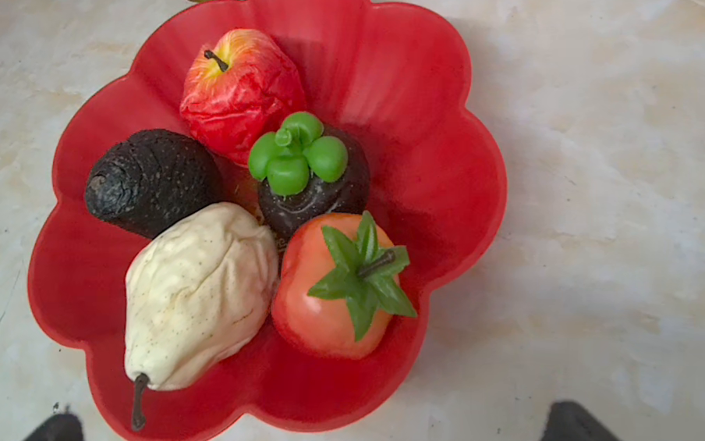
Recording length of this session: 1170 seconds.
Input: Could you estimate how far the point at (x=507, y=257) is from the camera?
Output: 10.9 in
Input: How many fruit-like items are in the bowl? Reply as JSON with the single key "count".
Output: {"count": 5}
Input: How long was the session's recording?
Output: 1170 seconds
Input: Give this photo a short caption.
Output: Fruit in a red scalloped bowl
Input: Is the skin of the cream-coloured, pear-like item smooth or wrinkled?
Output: Its skin is wrinkled.
